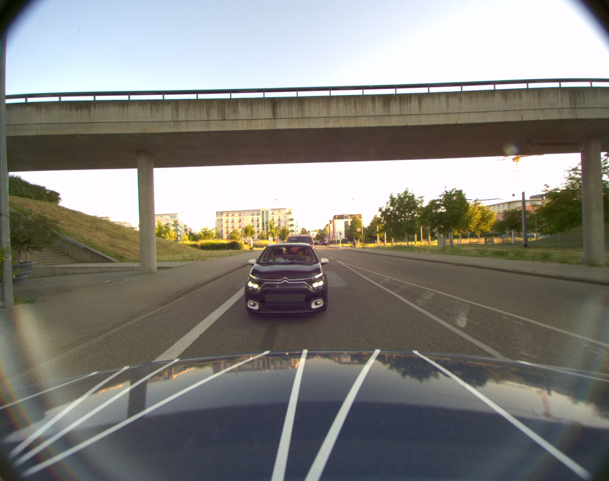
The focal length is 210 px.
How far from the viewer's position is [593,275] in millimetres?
8221

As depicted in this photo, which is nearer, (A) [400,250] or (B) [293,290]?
(B) [293,290]

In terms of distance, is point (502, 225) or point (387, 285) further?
point (502, 225)

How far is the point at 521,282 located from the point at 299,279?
28.8 ft

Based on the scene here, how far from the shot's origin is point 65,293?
267 inches

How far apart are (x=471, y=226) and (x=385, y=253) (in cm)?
3276

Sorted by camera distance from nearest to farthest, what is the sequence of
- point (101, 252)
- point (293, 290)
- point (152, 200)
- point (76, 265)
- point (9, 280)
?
point (293, 290) → point (9, 280) → point (152, 200) → point (76, 265) → point (101, 252)

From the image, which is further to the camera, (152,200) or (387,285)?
(152,200)

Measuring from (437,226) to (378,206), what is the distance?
8716 millimetres

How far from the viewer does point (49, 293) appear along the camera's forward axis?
6.92m

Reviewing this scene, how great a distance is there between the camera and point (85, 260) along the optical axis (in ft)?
47.2

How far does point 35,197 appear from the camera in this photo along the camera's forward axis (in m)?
18.5

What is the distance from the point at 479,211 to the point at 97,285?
180 ft

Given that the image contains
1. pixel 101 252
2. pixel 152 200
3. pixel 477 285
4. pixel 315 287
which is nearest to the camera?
pixel 315 287

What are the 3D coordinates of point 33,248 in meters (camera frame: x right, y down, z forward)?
(-10.75, 0.22, 8.45)

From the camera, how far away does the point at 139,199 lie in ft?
31.2

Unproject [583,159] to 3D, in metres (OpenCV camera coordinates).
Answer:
(12.95, -3.88, 9.97)

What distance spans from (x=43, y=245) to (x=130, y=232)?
1708cm

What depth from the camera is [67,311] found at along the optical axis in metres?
5.09

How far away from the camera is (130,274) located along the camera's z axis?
35.1 feet

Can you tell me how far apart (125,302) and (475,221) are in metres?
54.3

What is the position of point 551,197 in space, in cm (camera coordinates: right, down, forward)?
(2610, -481, 2275)

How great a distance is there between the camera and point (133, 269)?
37.1 feet
